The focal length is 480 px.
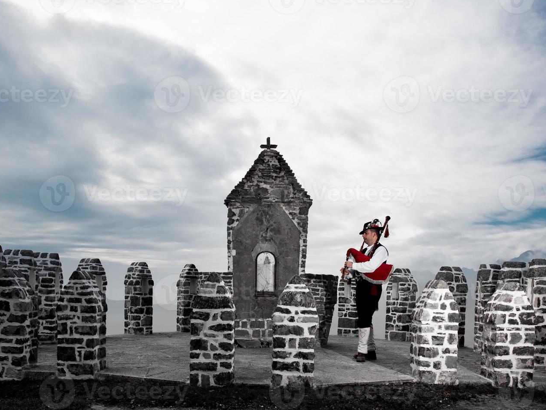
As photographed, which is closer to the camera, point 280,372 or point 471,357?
point 280,372

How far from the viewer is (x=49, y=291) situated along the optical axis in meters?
15.8

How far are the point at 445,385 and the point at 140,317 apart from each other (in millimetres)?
11340

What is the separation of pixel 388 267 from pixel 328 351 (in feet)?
11.2

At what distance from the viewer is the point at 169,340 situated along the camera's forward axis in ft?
50.7

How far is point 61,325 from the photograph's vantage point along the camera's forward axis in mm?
9489

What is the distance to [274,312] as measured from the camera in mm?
8830

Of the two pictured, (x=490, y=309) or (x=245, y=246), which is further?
(x=245, y=246)

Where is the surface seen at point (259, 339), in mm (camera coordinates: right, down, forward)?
(-402, 3932, 13921)

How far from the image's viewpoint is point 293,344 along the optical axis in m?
8.70

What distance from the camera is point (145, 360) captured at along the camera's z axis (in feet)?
37.5

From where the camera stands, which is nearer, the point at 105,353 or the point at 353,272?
the point at 105,353

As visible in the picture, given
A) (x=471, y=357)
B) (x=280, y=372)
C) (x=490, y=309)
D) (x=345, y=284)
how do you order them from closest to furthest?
1. (x=280, y=372)
2. (x=490, y=309)
3. (x=471, y=357)
4. (x=345, y=284)

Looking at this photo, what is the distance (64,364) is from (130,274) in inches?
318

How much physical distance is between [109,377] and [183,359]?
237 cm

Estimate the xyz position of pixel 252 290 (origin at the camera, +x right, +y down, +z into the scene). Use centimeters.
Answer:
(-60, 255, 1413)

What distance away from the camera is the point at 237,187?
14518 millimetres

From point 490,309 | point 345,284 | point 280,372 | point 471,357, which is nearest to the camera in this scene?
point 280,372

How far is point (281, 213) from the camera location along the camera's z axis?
14.4 meters

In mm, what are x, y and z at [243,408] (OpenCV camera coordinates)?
(-502, 3483, 8145)

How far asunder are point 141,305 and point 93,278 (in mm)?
7705

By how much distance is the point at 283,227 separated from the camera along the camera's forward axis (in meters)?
14.4

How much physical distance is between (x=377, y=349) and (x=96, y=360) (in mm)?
8228
